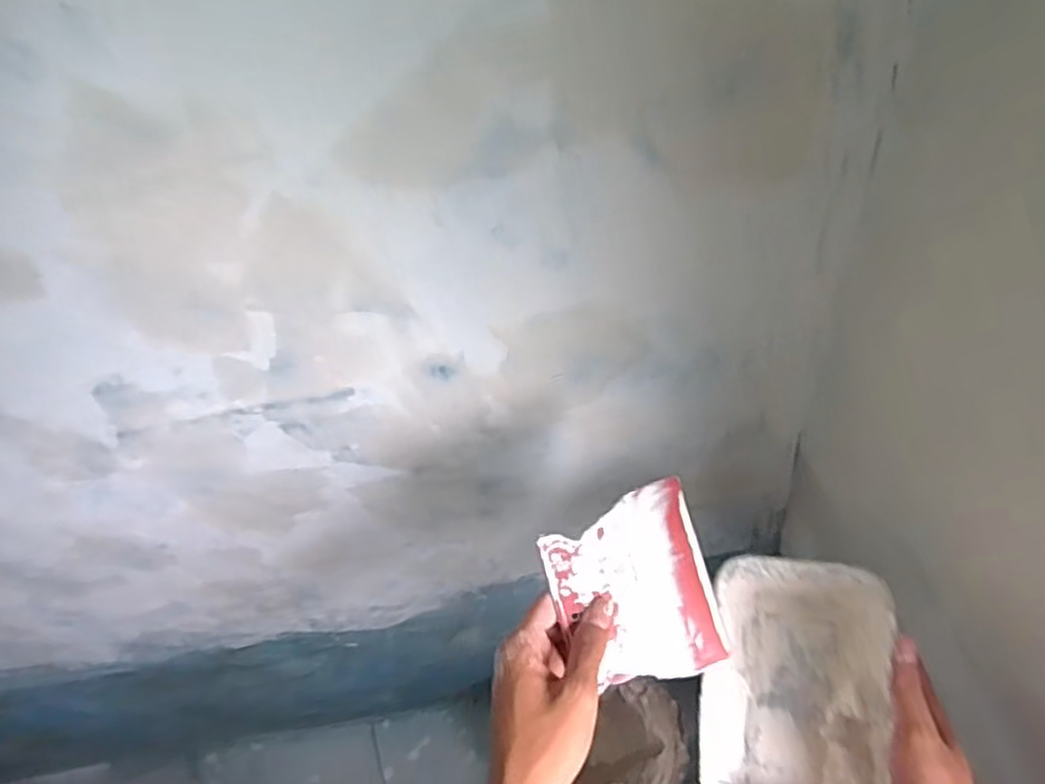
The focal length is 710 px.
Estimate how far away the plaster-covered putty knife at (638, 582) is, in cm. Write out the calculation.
Opposite edges: (634, 490), (690, 677)
Actual size across the line of sight ≈ 12.6 cm
Apparent size = sqrt((690 - 634)^2 + (677 - 490)^2) = 195 px
Depth = focal length * actual size / apparent size = 710 * 12.6 / 195 = 45.9 cm
